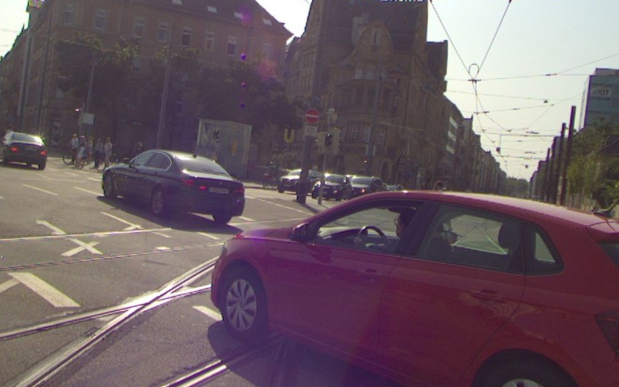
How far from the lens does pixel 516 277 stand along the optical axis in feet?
13.2

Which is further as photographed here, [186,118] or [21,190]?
[186,118]

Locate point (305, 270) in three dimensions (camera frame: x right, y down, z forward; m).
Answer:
(-0.05, 0.55, 5.11)

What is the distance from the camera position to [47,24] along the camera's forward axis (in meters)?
71.5

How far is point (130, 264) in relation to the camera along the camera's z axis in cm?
838

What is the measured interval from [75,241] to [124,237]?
1.29m

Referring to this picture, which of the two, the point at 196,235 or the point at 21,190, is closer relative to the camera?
the point at 196,235

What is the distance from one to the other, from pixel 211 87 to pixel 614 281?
6063cm

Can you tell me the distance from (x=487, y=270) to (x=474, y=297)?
18 centimetres

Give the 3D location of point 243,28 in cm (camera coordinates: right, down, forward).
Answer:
(-726, -1727, 7165)

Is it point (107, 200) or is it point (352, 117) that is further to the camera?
point (352, 117)

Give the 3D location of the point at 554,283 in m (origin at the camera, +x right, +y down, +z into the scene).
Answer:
(1.32, 0.47, 3.86)

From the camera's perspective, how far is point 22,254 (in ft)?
25.8

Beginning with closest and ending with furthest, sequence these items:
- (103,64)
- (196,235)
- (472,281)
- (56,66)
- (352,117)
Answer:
(472,281) → (196,235) → (103,64) → (56,66) → (352,117)

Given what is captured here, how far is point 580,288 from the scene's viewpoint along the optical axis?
376 cm

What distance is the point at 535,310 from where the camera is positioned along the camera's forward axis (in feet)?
12.5

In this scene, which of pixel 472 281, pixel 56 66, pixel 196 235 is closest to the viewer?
pixel 472 281

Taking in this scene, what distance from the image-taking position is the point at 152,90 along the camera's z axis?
67.5m

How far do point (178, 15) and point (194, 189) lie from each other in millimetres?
58071

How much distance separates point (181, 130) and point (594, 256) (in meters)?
67.6

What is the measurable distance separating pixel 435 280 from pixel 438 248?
1.82 ft

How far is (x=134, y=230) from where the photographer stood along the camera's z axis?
12.1 meters

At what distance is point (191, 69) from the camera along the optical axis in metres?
62.9
